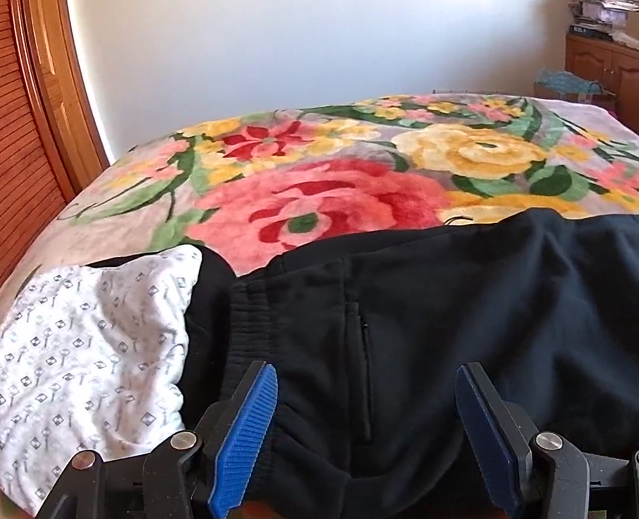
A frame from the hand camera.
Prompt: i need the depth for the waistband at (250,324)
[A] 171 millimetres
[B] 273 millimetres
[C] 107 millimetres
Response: B

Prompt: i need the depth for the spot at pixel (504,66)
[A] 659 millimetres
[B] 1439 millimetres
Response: B

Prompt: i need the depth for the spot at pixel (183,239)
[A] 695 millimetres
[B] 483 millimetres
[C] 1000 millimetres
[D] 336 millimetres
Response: B

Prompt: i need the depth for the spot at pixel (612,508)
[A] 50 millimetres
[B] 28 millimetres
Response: A

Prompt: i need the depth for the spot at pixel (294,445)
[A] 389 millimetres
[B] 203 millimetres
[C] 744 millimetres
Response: B

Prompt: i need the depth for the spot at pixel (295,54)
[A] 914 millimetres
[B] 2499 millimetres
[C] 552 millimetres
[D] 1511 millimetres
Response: D

